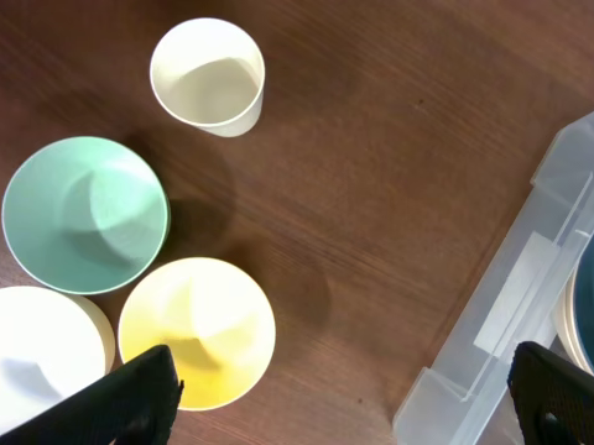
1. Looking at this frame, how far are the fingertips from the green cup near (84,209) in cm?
34.4 centimetres
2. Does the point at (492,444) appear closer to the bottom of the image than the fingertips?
yes
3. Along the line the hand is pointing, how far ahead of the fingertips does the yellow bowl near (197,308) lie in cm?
21.5 centimetres
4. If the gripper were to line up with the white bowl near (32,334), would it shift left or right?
left
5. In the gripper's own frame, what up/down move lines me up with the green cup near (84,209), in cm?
down by 6.9 centimetres
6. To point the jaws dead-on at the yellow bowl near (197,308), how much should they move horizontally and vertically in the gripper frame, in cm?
left by 13.5 centimetres; down by 15.2 centimetres
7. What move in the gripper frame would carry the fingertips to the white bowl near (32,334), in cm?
left by 27.0 centimetres; down by 16.2 centimetres; forward by 19.2 centimetres
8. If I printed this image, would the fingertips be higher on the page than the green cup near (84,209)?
no
